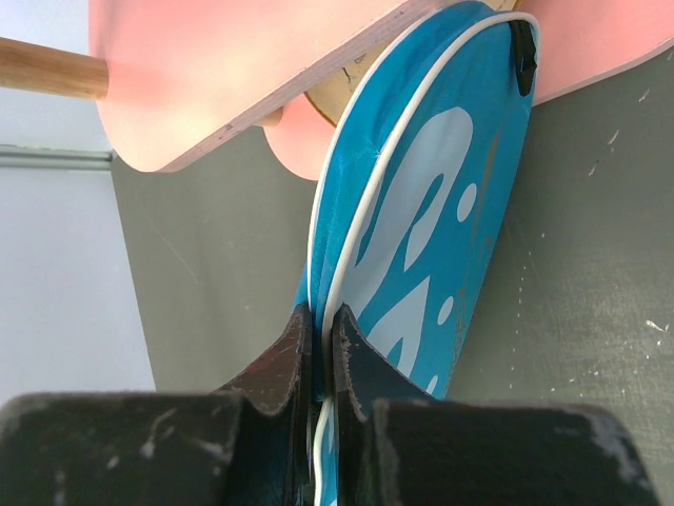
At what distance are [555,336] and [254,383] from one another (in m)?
0.281

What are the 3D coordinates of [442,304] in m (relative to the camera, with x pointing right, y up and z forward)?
(0.058, -0.026, 0.224)

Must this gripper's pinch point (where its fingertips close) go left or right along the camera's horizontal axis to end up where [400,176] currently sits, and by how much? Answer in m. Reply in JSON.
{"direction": "right", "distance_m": 0.025}

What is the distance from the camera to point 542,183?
292 mm

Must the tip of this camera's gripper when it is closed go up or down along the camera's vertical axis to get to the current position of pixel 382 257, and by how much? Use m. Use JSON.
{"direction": "up", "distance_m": 0.020}

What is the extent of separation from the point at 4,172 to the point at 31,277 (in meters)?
0.191

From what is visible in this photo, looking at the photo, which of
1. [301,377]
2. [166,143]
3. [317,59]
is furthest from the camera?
[166,143]

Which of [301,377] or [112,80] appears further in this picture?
[112,80]

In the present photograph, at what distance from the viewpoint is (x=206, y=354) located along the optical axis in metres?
0.631

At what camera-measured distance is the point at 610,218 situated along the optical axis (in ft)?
0.876

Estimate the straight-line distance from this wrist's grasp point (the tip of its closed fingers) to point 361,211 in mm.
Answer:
44

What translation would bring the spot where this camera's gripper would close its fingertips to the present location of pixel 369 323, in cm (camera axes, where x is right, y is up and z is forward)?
(1.6, -0.5, 0.7)

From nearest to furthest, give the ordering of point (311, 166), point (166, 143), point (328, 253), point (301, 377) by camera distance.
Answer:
point (301, 377) < point (328, 253) < point (166, 143) < point (311, 166)

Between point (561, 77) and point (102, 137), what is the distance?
0.765 meters

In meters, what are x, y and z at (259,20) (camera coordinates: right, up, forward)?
(-0.035, 0.107, 0.185)

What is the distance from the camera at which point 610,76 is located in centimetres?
25.8

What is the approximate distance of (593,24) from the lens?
241 mm

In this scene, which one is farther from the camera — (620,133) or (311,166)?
(311,166)

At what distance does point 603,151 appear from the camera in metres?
0.265

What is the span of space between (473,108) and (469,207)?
53 mm

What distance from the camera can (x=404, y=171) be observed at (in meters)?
0.140

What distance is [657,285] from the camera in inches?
10.04

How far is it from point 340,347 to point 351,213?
0.041 m

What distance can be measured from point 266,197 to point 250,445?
47.4cm

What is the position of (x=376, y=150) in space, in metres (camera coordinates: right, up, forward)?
(0.012, 0.032, 0.124)

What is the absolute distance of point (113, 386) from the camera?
0.771 metres

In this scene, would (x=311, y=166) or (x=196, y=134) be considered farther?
(x=311, y=166)
